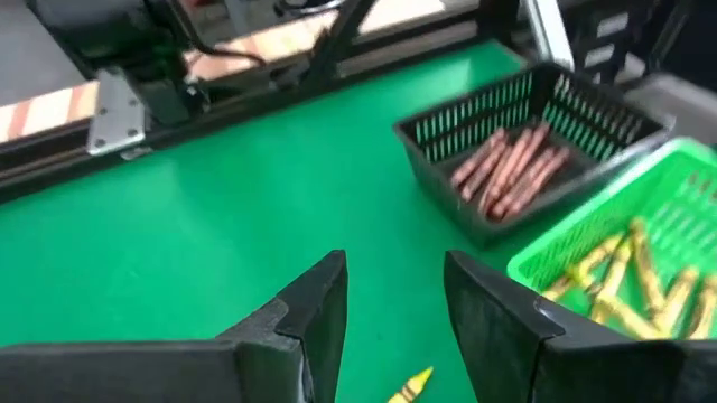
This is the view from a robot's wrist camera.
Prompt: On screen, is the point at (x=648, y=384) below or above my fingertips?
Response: below

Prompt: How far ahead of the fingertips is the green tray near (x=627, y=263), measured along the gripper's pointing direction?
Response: 11.3 centimetres

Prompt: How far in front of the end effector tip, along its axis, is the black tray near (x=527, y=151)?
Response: 19.8 centimetres

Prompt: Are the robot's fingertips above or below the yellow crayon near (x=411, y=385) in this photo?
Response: above

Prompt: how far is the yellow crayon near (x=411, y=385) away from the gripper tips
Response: 13.3 centimetres

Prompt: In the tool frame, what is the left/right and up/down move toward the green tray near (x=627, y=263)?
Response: right 16.5 centimetres; down 6.1 centimetres

